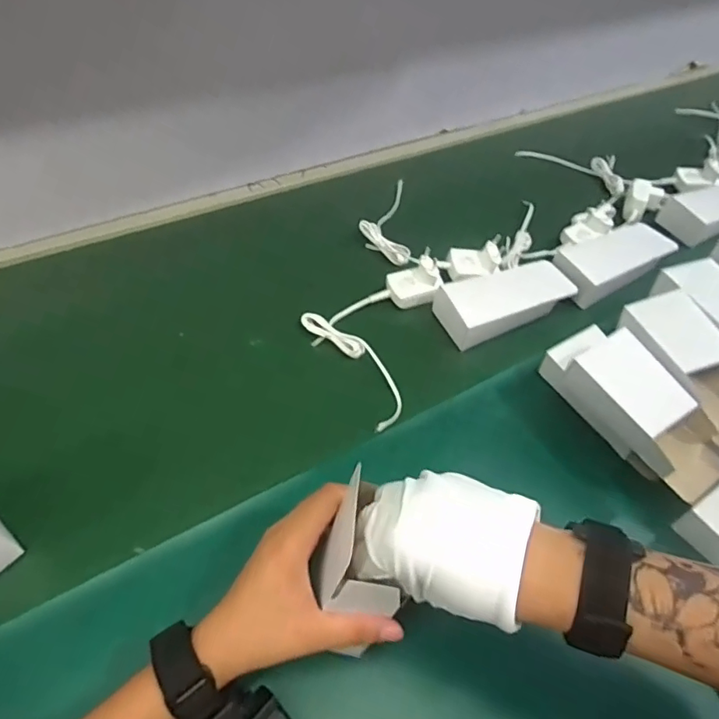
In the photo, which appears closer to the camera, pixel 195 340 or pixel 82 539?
pixel 82 539

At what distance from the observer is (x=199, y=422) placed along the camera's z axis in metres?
0.571

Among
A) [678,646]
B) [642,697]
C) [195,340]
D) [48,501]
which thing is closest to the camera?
[678,646]

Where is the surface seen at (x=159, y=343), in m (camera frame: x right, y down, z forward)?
(-0.209, -0.018, 0.551)

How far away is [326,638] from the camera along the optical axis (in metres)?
0.317

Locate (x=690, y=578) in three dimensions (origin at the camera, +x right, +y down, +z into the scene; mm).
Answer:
(158, 104, 250)

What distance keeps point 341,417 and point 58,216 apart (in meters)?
0.448

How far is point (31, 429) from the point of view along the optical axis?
1.607 ft

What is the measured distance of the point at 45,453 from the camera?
49.2cm

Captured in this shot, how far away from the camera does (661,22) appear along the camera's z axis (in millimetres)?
981

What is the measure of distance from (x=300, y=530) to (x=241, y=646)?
0.070 metres

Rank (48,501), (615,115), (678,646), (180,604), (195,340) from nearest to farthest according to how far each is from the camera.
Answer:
1. (678,646)
2. (180,604)
3. (48,501)
4. (195,340)
5. (615,115)

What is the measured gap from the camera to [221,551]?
436mm

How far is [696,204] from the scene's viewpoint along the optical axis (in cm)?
68.6

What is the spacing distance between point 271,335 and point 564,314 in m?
0.344

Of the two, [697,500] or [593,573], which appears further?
[697,500]

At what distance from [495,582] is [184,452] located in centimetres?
39.3

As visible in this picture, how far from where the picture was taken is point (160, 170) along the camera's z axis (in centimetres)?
73.2

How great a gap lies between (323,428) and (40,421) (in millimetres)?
275

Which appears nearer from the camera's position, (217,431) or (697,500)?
(697,500)

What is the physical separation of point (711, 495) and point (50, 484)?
1.890 feet

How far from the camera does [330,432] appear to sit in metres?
0.598

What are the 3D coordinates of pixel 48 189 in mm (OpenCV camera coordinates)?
(-388, -213, 652)
